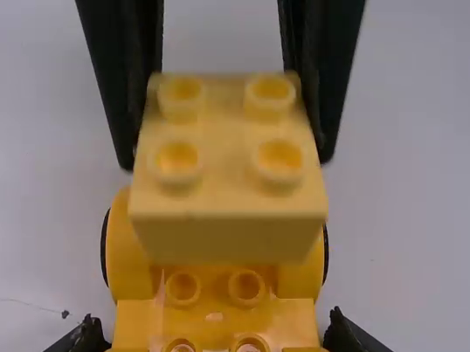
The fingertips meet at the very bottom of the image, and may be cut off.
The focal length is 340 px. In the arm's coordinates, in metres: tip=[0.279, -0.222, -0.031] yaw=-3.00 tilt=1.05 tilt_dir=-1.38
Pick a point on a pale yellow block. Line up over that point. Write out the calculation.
Pale yellow block: pixel (229, 189)
Spot straight below the gripper: (211, 336)
Error right in the image ≈ 0.007 m
Error up in the image ≈ 0.011 m
Image right, in the arm's axes = (cos(yaw), sin(yaw)) = (cos(-3.00), sin(-3.00)) = (-0.990, -0.141)
Image up, in the arm's axes = (-sin(yaw), cos(yaw)) = (0.141, -0.990)
Move = error right × image right + error up × image up = 0.007 × (-0.990, -0.141) + 0.011 × (0.141, -0.990) = (-0.005, -0.012) m
New position = tip + move = (0.279, -0.222) + (-0.005, -0.012) = (0.274, -0.234) m
Distance to move = √((-0.005)² + (-0.012)²) = 0.013 m
Lined up already (within 0.02 m)? 0.013 < 0.02, so yes
